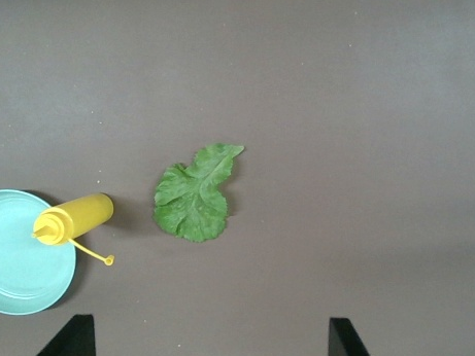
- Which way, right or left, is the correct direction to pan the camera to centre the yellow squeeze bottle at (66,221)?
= left
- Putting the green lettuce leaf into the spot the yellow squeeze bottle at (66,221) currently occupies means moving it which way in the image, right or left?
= left
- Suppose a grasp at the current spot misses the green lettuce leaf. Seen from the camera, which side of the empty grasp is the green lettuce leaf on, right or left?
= left
